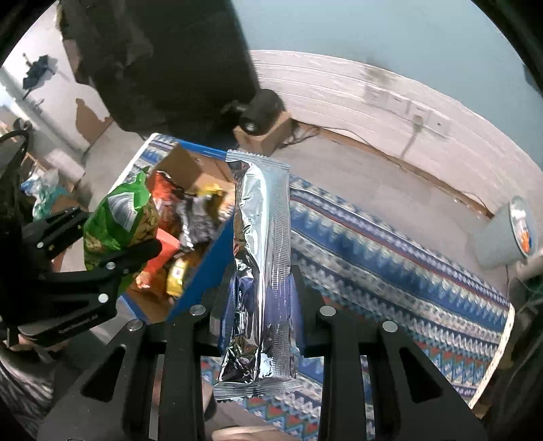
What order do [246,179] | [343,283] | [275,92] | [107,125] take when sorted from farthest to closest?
[107,125] → [275,92] → [343,283] → [246,179]

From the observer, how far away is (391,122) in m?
0.61

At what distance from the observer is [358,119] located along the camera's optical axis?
0.71 m

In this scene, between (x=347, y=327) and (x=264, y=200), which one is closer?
(x=347, y=327)

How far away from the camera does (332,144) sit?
871mm

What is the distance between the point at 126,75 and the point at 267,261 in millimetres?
734

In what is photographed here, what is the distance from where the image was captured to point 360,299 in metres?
0.28

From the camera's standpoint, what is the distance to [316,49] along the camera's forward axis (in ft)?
1.77

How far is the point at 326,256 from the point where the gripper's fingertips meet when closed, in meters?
0.21

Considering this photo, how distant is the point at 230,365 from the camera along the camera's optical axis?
0.08 meters

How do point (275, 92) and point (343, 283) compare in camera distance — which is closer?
point (343, 283)

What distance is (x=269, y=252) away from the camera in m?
0.11

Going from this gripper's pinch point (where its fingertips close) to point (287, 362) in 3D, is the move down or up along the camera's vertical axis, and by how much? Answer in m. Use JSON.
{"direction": "down", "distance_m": 0.034}

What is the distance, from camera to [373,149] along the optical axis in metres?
0.78

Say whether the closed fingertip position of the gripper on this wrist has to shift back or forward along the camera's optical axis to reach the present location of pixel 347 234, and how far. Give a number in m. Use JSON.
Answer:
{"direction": "forward", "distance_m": 0.182}

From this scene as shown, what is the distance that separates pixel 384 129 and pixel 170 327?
881 mm

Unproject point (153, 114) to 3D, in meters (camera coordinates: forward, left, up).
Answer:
(0.615, 0.397, 0.385)

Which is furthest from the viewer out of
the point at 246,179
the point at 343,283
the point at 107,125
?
the point at 107,125

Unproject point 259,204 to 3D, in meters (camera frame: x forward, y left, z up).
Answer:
(0.119, 0.002, 0.009)

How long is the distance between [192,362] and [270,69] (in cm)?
98.5

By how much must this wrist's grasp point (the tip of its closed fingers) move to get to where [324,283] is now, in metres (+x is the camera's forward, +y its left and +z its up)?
(0.170, -0.093, -0.060)

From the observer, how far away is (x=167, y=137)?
0.55 meters

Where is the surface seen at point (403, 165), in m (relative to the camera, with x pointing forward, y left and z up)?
(0.724, -0.596, 0.235)

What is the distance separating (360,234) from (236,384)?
0.938ft

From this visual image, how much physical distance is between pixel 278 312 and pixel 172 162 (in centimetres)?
41.8

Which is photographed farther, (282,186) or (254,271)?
(282,186)

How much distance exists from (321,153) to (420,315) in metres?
0.77
